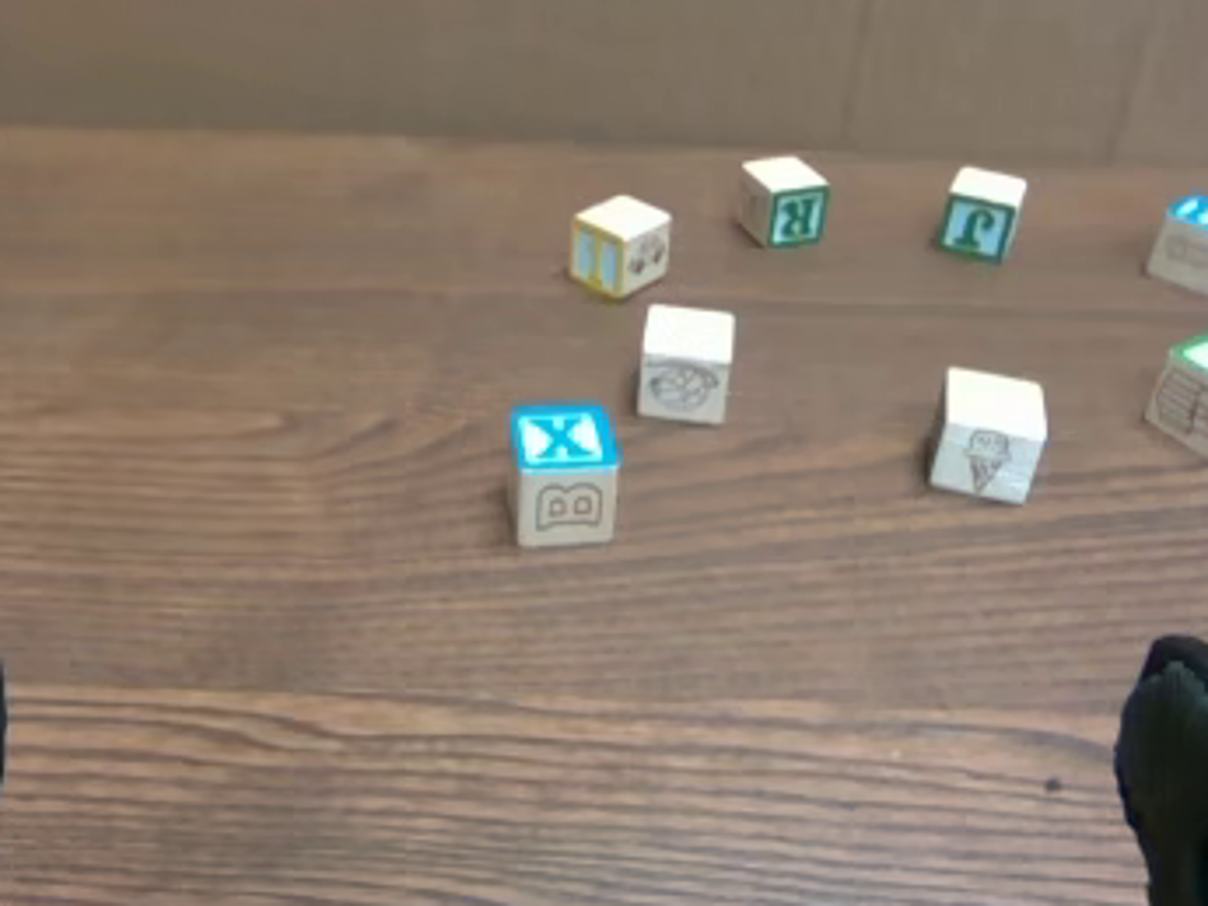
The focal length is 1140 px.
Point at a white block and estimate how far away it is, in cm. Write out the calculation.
Location: (684, 334)
Endpoints: (679, 417), (692, 310)
Span in pixels = sqrt((692 - 679)**2 + (417 - 310)**2) = 108 px
Real span ~ 3.8 cm
Depth = focal length * real span / span in pixels = 1140 * 3.8 / 108 = 40.1 cm
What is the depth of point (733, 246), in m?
0.52
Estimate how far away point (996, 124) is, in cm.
61.3
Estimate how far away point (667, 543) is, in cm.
35.1
